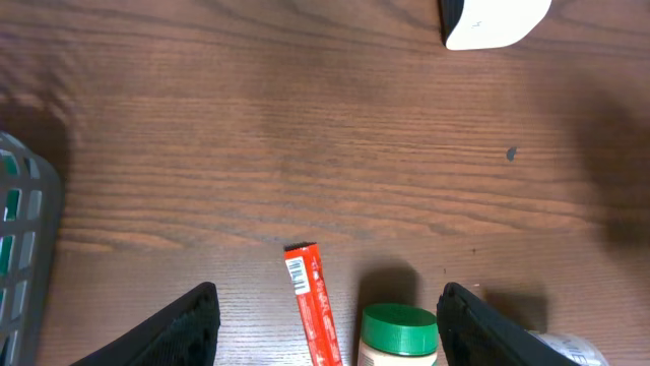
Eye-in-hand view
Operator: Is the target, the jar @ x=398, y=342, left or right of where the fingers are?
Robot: Right.
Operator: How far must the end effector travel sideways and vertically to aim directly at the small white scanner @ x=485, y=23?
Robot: Right by 0.148 metres; up by 0.071 metres.
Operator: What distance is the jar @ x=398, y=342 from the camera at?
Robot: About 0.262 metres.
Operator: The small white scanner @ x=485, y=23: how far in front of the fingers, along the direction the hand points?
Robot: About 0.269 metres.
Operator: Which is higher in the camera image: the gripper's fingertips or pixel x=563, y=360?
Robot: The gripper's fingertips.
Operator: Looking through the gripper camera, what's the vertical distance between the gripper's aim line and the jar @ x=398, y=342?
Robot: Down by 0.157 metres.
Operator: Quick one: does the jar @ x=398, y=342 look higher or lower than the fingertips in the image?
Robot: Lower.
